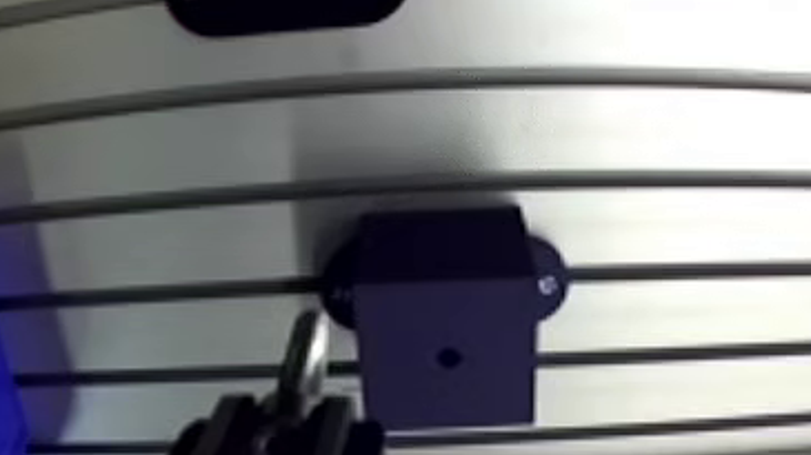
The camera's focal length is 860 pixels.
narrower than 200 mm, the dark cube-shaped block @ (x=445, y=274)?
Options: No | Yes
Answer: Yes
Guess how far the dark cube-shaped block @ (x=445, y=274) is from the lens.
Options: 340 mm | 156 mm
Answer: 340 mm
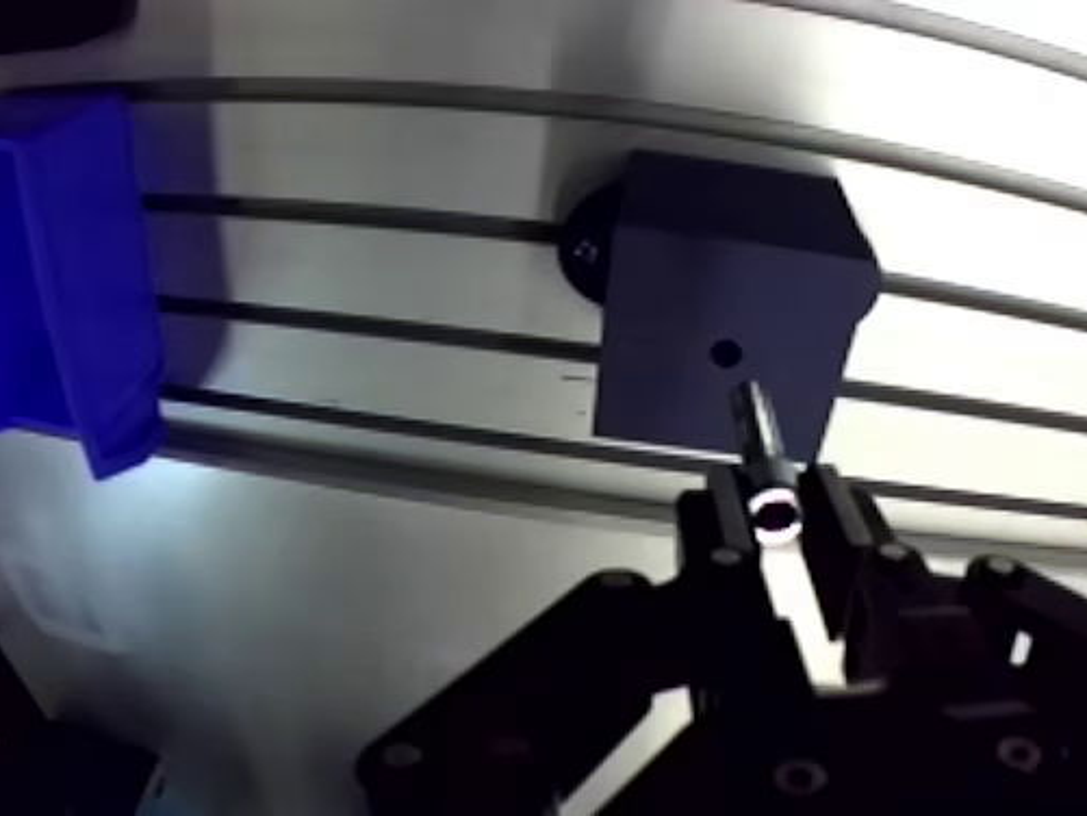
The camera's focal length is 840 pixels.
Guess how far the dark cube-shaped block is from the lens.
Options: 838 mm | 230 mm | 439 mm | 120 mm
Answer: 230 mm
